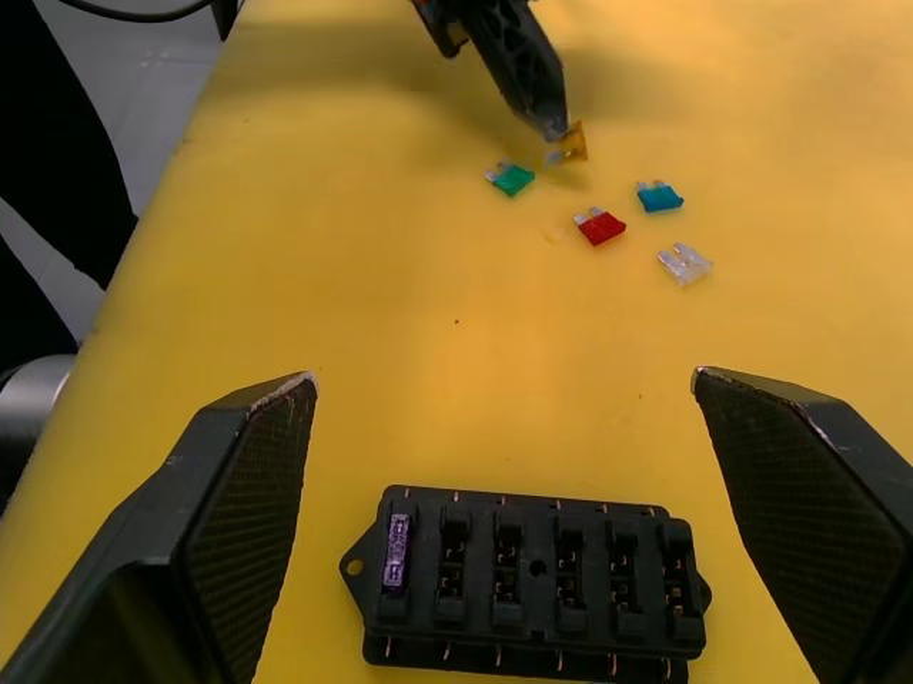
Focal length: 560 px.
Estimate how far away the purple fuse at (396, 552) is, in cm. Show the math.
Real span ≈ 1.9 cm
Opposite edges: (392, 590), (401, 514)
Span in pixels = √((401 − 392)² + (590 − 514)²) = 77 px
Distance = focal length × real span / span in pixels = 560 × 1.9 / 77 = 13.8 cm
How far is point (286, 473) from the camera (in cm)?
8.7
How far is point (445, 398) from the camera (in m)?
0.203
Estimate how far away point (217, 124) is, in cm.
28.1
